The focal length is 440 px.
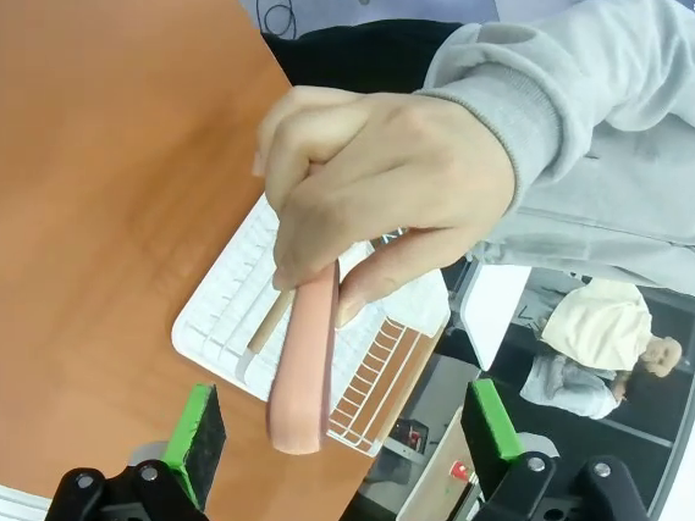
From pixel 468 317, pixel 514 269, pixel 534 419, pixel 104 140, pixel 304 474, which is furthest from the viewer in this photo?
pixel 534 419

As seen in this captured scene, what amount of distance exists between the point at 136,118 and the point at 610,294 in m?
2.375

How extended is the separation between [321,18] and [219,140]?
137.3 cm

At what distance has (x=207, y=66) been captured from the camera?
1.429 ft

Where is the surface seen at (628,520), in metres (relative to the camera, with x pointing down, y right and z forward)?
(0.058, 0.064, 0.073)

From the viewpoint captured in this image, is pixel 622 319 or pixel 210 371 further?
pixel 622 319

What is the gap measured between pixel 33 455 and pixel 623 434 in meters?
5.410

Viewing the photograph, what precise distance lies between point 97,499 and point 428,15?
2571 mm

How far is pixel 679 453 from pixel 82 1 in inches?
231.60

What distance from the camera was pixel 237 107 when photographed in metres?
0.484

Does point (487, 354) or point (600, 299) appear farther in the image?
point (600, 299)

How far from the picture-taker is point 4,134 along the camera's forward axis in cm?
28.4

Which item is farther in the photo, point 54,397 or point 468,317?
point 468,317

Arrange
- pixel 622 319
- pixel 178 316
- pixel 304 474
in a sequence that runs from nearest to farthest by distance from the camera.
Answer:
pixel 178 316 < pixel 304 474 < pixel 622 319

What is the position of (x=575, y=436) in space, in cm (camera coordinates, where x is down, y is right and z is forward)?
(194.2, 256.2, 421.8)

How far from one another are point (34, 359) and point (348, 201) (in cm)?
37.3

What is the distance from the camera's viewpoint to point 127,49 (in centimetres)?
35.6

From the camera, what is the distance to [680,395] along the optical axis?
4.040m

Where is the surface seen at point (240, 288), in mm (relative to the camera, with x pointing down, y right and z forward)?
(36, -139, 561)

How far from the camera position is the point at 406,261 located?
0.216 meters

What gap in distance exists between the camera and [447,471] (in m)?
2.014

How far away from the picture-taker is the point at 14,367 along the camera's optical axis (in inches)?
13.13

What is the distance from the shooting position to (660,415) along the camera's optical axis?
4.005m
